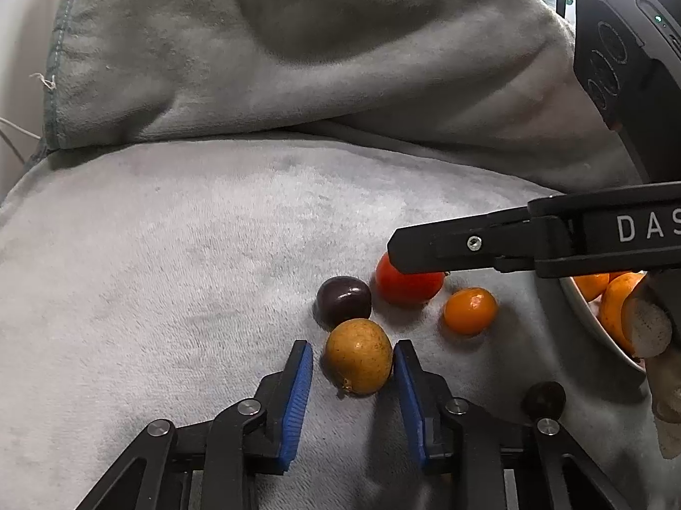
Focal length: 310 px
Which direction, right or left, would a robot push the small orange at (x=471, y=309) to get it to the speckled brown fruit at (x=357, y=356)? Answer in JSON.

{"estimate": "left"}

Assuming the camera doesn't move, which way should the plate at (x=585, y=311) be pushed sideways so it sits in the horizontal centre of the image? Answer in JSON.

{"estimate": "left"}

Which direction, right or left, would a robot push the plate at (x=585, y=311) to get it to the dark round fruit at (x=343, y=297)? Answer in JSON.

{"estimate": "left"}

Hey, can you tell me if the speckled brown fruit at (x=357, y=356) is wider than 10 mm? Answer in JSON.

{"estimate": true}

